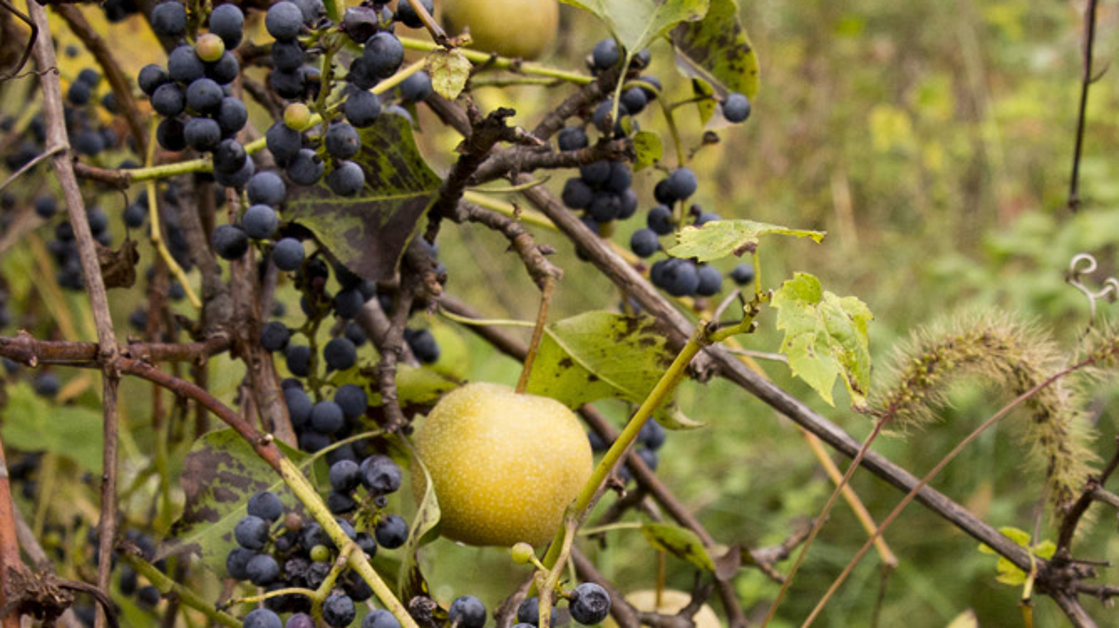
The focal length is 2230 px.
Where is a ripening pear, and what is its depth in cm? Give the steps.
Pixel: (505, 464)
Edge pixels: (429, 414), (568, 506)
Size in pixels = √((568 − 429)² + (506 − 414)²) = 167 px
Real size ≈ 5.0 cm
Distance = focal length × real size / size in pixels = 2230 × 5.0 / 167 = 66.8 cm
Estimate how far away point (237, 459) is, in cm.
65.9
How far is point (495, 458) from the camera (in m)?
0.653
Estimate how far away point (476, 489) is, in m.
0.653
